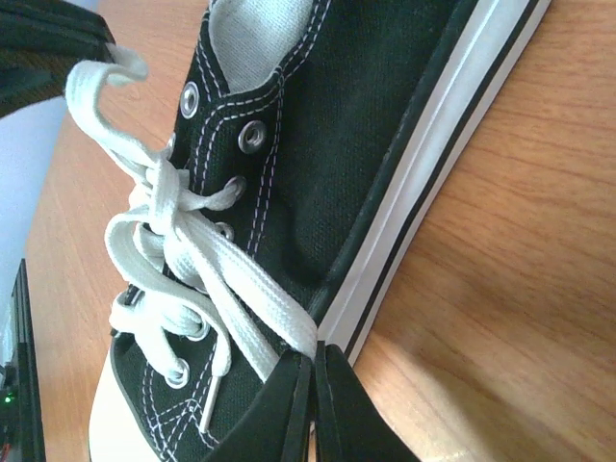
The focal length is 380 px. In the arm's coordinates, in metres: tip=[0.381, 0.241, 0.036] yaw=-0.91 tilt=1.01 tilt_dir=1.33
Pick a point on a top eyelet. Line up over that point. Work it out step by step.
Top eyelet: at (189, 100)
Where the gripper would land: (377, 360)
Gap right in the image ≈ -0.019 m
Gap up in the image ≈ 0.070 m
Image right, in the arm's axes = (cos(yaw), sin(yaw)) = (cos(-0.91), sin(-0.91)) = (0.614, -0.790)
Image up, in the arm's axes = (-sin(yaw), cos(yaw)) = (0.790, 0.614)
Move = gap right * image right + gap up * image up = -0.019 * (0.614, -0.790) + 0.070 * (0.790, 0.614) = (0.044, 0.058) m
Goal = tip + move = (0.381, 0.241) + (0.044, 0.058) = (0.425, 0.299) m
Distance to move = sqrt(0.044^2 + 0.058^2) = 0.073 m
Lined up before the move (within 0.02 m)? 0.073 >= 0.02, so no
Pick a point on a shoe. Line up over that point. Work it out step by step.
Shoe: at (330, 113)
Where the gripper would land: (377, 360)
Gap right in the image ≈ 0.012 m (measured in the arm's xy plane; from this camera angle, the point appears left of the landing spot)
Gap up in the image ≈ 0.064 m
Image right, in the arm's axes = (cos(yaw), sin(yaw)) = (cos(-0.91), sin(-0.91)) = (0.614, -0.790)
Image up, in the arm's axes = (-sin(yaw), cos(yaw)) = (0.790, 0.614)
Move = gap right * image right + gap up * image up = 0.012 * (0.614, -0.790) + 0.064 * (0.790, 0.614) = (0.058, 0.030) m
Goal = tip + move = (0.381, 0.241) + (0.058, 0.030) = (0.439, 0.271) m
Distance to move = sqrt(0.058^2 + 0.030^2) = 0.065 m
Lined up before the move (within 0.02 m)? 0.065 >= 0.02, so no
